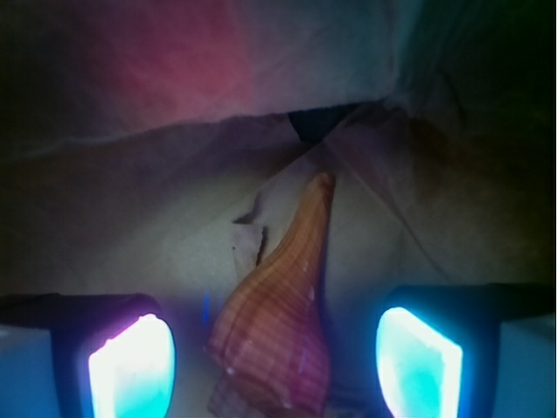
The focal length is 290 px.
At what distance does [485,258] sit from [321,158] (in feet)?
0.194

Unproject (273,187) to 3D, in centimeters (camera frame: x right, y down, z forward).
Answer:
(0.3, -0.8, 9.4)

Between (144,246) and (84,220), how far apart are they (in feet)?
0.065

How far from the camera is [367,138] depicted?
0.089 metres

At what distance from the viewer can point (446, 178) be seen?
8.4 cm

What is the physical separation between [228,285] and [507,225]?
0.286 ft

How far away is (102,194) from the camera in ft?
0.289

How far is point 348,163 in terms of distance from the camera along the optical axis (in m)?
0.093

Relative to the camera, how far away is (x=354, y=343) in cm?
8.6

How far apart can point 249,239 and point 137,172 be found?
41 mm

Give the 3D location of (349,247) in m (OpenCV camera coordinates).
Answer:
(0.027, 0.011, 0.092)

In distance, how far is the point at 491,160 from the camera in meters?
0.081

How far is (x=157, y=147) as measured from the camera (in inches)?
3.50

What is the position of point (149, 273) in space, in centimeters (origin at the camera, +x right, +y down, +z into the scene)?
(-3.8, 1.9, 9.3)

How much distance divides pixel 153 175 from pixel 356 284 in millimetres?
73

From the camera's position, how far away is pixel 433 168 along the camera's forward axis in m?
0.085

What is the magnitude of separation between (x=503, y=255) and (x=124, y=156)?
0.119 metres

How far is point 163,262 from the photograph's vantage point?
9.3cm
